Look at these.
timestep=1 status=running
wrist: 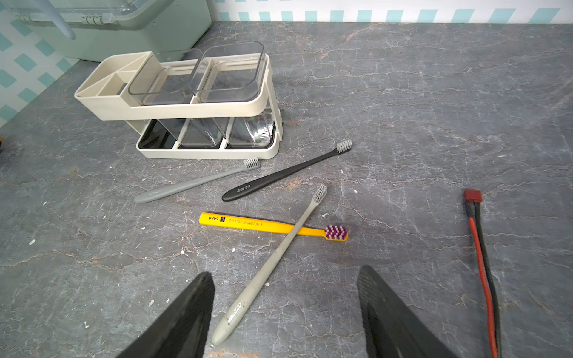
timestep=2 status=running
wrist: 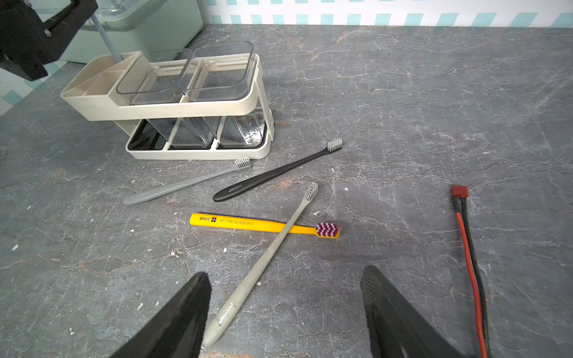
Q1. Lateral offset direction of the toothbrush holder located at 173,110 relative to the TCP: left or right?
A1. left

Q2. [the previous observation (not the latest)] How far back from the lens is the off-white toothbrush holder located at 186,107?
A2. 0.224 meters

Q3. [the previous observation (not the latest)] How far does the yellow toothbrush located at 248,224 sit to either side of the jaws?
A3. left by 0.041 meters

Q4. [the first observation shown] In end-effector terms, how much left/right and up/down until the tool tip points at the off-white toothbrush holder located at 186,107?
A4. left by 0.108 meters, up by 0.049 meters

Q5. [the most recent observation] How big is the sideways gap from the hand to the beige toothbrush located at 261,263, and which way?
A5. left by 0.023 meters

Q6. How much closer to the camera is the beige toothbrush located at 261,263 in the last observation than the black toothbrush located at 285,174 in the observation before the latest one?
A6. 0.060 meters

